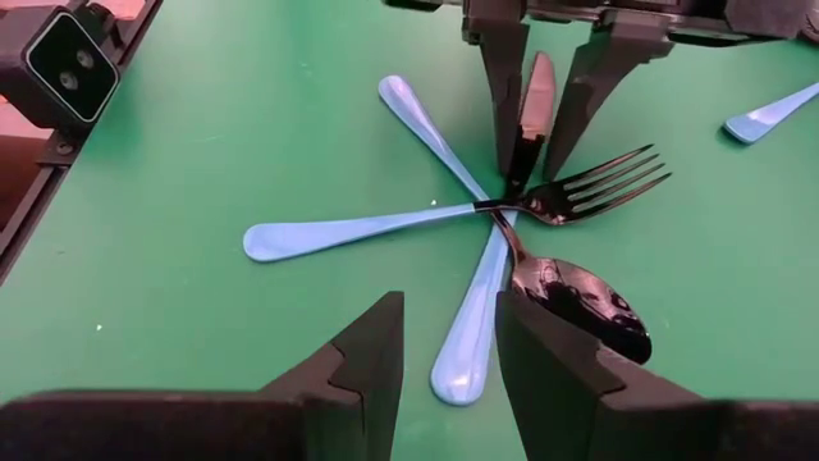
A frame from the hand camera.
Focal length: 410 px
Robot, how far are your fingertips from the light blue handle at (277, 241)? 115 millimetres
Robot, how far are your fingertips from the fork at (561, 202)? 129 millimetres
